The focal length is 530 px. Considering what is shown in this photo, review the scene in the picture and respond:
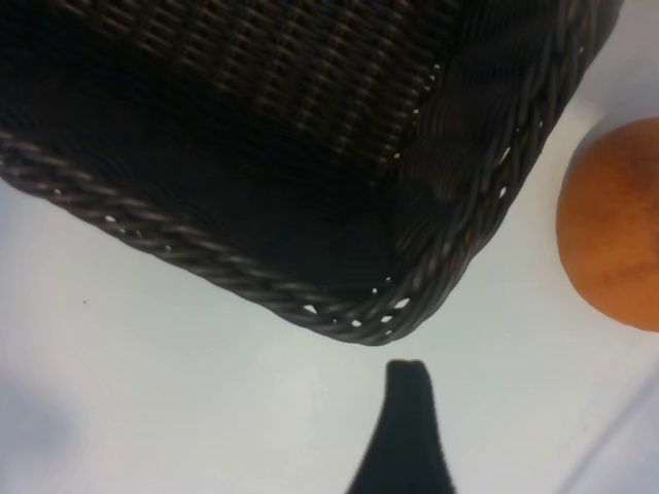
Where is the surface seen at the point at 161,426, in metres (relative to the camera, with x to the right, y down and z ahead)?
(-0.083, 0.093, 0.258)

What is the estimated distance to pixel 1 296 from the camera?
253 mm

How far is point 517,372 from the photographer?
0.24 metres

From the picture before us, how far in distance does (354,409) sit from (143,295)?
11.3 cm

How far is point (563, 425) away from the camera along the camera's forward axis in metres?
0.24

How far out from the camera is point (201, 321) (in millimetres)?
251

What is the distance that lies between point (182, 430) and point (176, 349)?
1.61 inches

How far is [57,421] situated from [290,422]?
0.11 m

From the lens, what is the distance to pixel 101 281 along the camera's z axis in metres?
0.25

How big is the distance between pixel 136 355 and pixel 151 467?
55 mm

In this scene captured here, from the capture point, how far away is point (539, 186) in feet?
0.75

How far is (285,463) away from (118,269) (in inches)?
4.82

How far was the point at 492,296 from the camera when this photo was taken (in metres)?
0.24

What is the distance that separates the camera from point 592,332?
0.767 ft

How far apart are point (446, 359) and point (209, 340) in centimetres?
11.1

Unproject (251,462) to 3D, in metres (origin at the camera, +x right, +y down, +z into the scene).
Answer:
(-0.039, 0.110, 0.258)

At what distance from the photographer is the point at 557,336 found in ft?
0.77

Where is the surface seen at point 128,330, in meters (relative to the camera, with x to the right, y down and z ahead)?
(-0.097, 0.045, 0.252)
